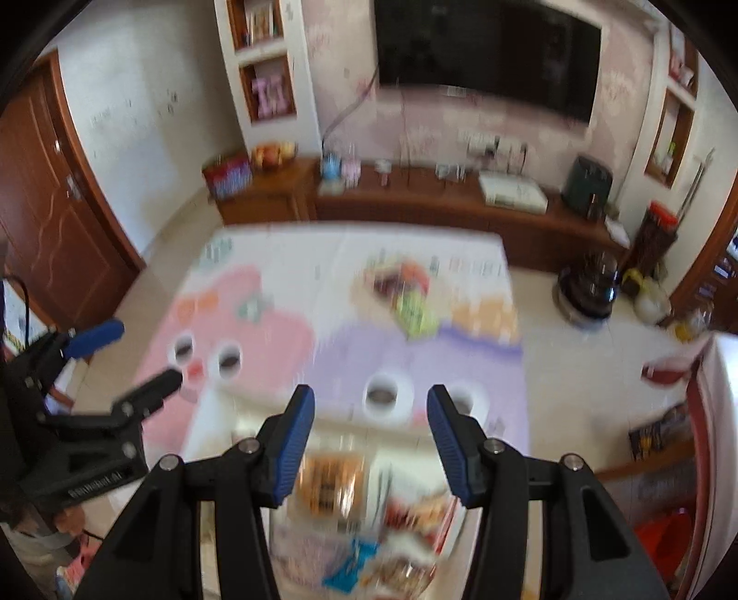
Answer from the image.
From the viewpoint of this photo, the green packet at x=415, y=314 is 42.0 centimetres away.
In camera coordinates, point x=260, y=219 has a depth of 125.6 centimetres.
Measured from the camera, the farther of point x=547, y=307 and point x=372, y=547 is point x=547, y=307.
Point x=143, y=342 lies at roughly 126.2 centimetres from the camera.
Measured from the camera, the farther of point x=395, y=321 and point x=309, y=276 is point x=309, y=276.
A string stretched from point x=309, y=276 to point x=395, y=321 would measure 18.4 centimetres.
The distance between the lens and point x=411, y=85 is 98.7 centimetres.
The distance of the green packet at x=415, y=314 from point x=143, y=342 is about 164.5 centimetres.
